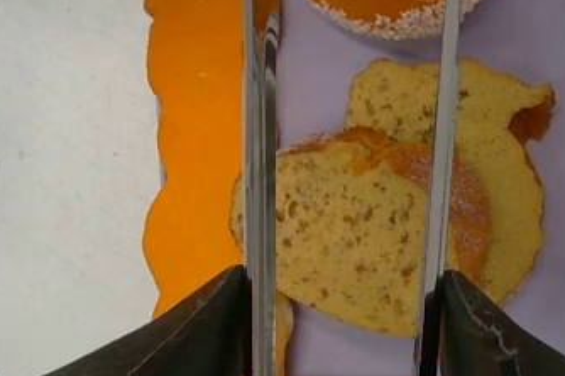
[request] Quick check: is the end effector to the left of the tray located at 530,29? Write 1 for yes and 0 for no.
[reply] 1
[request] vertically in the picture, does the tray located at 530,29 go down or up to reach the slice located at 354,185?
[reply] down
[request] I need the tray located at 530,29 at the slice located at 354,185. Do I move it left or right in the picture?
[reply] left
